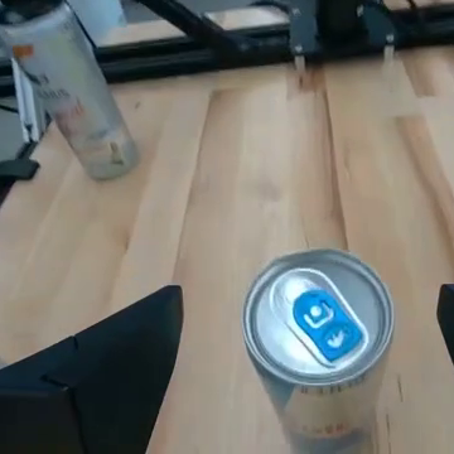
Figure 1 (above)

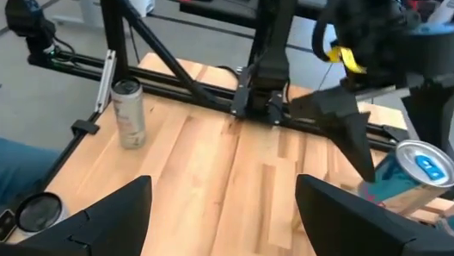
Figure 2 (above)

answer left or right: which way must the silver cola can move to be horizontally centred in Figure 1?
left

